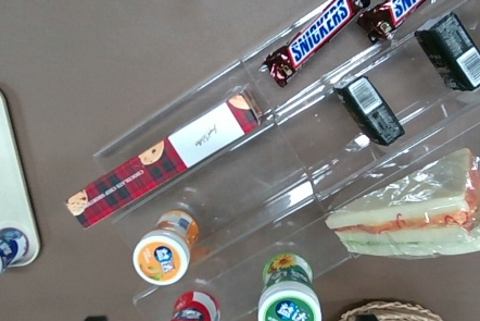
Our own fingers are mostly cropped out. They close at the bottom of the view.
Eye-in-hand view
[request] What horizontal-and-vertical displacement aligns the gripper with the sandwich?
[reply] Approximately 5.5 inches right and 0.1 inches up.
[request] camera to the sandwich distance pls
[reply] Around 12.9 inches.
